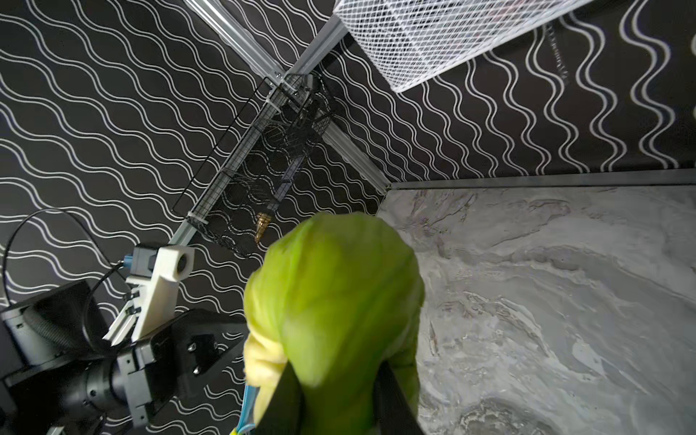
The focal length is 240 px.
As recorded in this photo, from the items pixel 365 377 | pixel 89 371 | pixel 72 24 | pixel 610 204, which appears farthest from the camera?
pixel 72 24

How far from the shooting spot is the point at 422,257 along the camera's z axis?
51.2cm

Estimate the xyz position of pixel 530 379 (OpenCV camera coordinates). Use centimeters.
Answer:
(24.1, 19.5, 30.0)

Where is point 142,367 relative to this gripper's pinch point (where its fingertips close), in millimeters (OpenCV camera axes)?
(-164, 76, 114)

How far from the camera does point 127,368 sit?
0.207m

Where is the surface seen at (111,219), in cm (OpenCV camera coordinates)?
(-42.6, 1.5, 46.2)

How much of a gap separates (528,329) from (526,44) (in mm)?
346

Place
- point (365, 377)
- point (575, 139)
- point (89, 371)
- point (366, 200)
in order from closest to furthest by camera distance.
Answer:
point (365, 377), point (89, 371), point (575, 139), point (366, 200)

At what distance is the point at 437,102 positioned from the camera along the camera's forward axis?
1.470ft

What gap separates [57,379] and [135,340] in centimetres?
8.8

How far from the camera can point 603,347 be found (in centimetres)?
27.1

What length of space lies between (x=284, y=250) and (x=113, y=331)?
0.309 m

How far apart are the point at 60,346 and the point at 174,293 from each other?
92 millimetres

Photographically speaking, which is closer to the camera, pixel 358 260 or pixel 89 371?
pixel 358 260

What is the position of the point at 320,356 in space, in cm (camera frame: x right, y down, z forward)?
(-0.4, 3.8, 6.8)

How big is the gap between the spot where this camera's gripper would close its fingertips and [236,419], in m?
0.615

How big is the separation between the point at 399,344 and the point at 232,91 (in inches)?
24.83

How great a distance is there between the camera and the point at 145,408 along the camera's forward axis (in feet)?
0.677

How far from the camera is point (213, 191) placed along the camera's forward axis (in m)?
0.521

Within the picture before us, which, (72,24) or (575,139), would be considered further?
(72,24)

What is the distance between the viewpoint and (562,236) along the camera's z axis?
351mm

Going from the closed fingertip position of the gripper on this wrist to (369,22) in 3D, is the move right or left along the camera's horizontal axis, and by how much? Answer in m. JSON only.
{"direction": "right", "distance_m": 0.034}

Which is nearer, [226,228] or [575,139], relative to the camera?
[575,139]

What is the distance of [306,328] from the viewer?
71mm

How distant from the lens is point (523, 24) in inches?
6.71

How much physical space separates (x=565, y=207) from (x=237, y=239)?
62.7 centimetres

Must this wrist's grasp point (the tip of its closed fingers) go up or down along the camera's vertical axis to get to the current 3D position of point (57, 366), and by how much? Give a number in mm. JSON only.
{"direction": "down", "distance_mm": 86}
